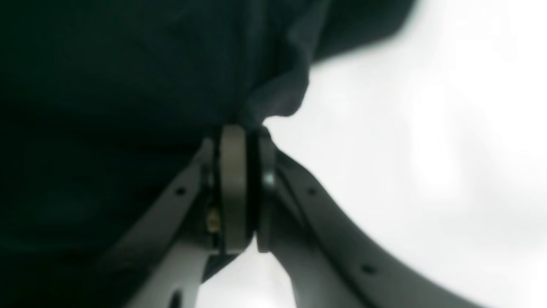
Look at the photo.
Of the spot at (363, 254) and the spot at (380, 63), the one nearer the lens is the spot at (363, 254).
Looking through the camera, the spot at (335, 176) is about 5.9 in away.
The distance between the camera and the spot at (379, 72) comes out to 6.0 in.
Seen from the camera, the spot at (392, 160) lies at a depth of 5.7 in.
